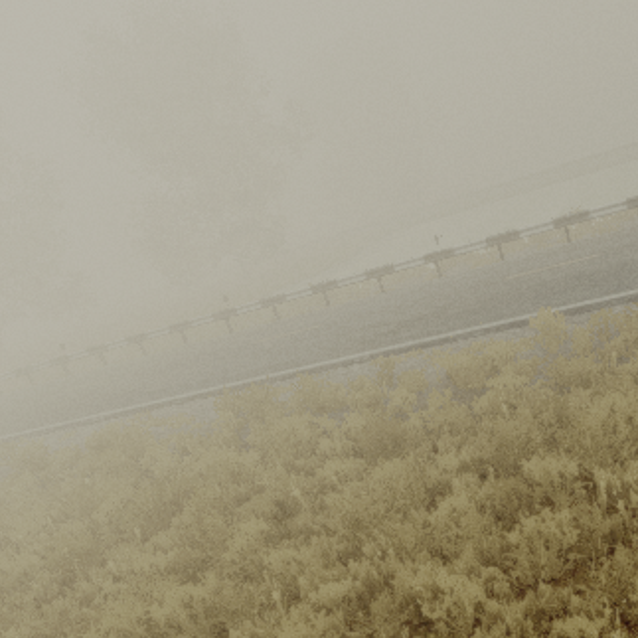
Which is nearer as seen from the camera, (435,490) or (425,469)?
(425,469)

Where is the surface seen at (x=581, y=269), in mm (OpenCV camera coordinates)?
(5851, -1063, 13675)

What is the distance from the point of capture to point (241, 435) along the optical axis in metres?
11.4

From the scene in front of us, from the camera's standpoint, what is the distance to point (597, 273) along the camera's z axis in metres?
12.9

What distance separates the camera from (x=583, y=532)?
4.82 m

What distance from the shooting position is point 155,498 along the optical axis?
8.91m

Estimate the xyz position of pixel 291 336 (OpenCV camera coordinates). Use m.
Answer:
(-0.67, 0.58, 17.66)

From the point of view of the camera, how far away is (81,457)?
13462 mm

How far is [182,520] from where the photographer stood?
773 centimetres

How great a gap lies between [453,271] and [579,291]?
9054 mm

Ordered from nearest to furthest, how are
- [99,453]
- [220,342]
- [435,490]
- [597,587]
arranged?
[597,587] → [435,490] → [99,453] → [220,342]

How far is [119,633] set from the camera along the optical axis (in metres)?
5.72

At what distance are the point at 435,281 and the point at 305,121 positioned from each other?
1034 inches

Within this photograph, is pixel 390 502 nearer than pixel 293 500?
Yes

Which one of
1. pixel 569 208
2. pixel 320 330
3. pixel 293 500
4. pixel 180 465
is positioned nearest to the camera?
pixel 293 500

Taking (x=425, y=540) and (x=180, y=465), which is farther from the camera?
(x=180, y=465)

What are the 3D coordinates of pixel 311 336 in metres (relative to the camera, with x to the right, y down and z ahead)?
(-0.12, 0.55, 16.73)
